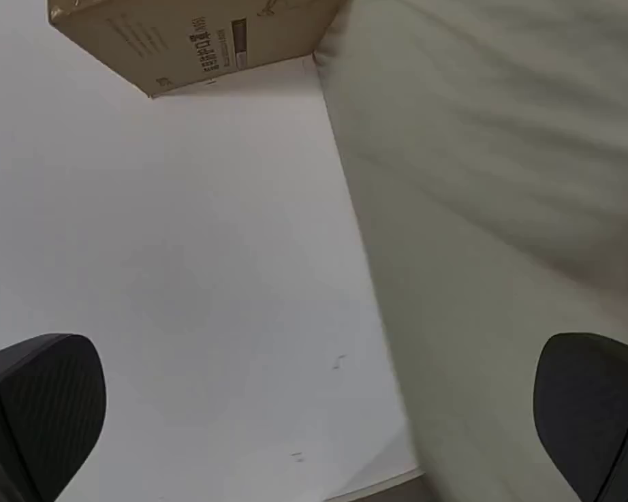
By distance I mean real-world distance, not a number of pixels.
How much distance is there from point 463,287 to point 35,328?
123.9cm

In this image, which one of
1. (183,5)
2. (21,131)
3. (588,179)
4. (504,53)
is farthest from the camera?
(21,131)

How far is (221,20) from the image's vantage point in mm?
592

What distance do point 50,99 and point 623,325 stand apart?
1320 mm

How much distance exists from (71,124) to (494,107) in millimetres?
1101

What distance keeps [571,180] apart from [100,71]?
3.803 feet

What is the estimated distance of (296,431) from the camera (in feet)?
4.14

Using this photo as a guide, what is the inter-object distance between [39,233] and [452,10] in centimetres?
120.3

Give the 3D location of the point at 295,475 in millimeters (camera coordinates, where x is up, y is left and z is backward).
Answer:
(-836, 65, -1304)

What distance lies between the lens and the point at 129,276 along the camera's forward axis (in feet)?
3.50

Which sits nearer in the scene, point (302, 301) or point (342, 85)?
point (342, 85)

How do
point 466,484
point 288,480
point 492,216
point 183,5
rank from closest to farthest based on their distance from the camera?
point 492,216 < point 183,5 < point 466,484 < point 288,480

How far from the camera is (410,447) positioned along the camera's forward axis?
107.4 cm

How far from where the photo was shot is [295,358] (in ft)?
3.95

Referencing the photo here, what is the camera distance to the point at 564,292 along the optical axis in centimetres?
30.9

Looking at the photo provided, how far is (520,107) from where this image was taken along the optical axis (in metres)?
0.29

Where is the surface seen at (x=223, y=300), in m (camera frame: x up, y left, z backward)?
(-0.151, 0.266, -1.130)

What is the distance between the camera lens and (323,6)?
630 millimetres

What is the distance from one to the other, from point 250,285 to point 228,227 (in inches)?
7.28

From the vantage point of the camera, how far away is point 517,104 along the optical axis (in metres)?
0.29

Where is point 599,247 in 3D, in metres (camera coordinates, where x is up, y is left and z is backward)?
(-0.010, -0.223, -0.252)

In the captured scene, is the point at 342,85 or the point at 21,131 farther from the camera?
the point at 21,131
